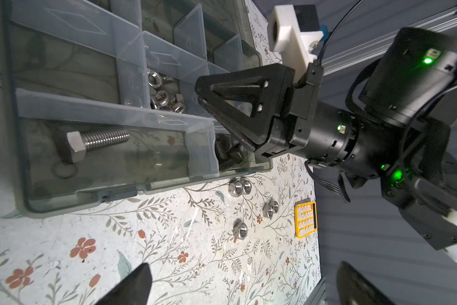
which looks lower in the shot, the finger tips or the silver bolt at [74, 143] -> The finger tips are lower in the shot.
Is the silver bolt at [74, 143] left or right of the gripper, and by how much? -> Maybe 125 millimeters left.
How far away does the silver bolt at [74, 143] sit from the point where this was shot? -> Estimated at 139 millimeters.
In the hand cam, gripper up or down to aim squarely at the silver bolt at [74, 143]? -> Camera frame says up.
